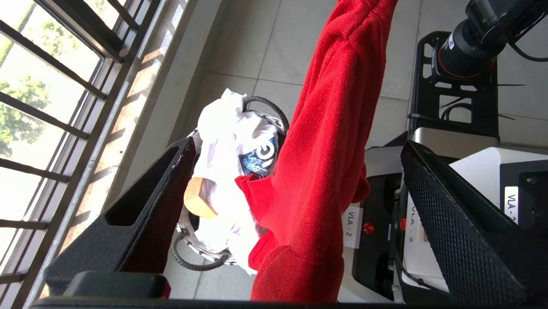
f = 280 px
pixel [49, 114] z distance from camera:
28.1 inches
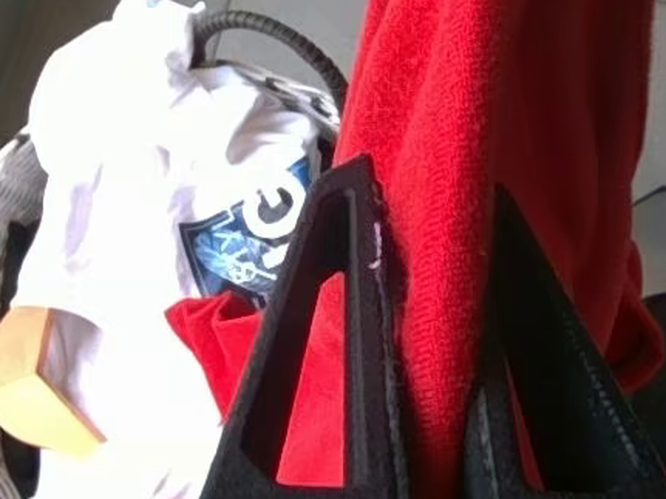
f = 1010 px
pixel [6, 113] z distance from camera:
44.3 inches
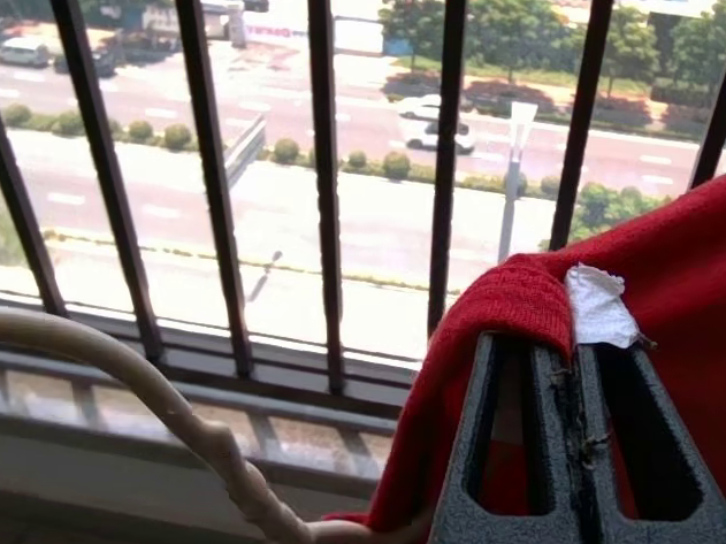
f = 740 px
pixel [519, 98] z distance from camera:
29.2 inches
